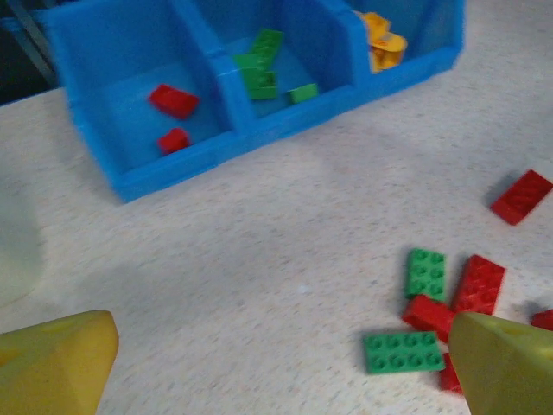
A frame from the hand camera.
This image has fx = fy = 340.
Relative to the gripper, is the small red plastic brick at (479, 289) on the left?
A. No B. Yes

A

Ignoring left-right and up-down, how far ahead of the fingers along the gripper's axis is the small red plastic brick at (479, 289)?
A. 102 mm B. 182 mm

B

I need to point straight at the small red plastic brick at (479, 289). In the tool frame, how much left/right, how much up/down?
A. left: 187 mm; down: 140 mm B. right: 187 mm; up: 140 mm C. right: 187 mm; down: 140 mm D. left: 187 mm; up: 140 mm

C

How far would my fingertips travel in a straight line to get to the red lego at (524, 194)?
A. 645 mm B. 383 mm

B

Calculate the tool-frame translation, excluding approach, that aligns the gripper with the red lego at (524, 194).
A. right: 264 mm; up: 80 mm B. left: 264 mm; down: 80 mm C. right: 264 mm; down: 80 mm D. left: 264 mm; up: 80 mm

C

